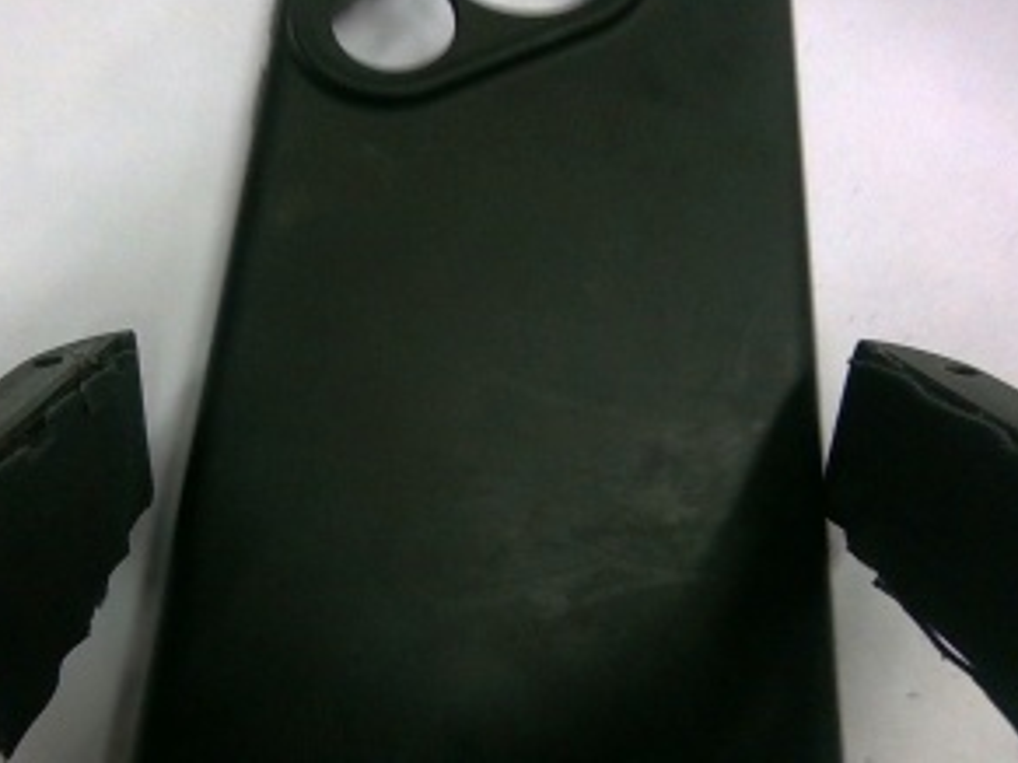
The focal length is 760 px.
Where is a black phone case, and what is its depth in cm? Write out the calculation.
Location: (495, 575)
Opposite edges: (218, 341), (809, 341)
Span in pixels = 809 − 218 = 591 px
True span ≈ 7.2 cm
Distance = focal length × true span ÷ span in pixels = 760 × 7.2 ÷ 591 = 9.3 cm
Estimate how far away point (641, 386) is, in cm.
9.0
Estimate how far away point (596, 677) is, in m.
0.082
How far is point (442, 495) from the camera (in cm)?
8.7
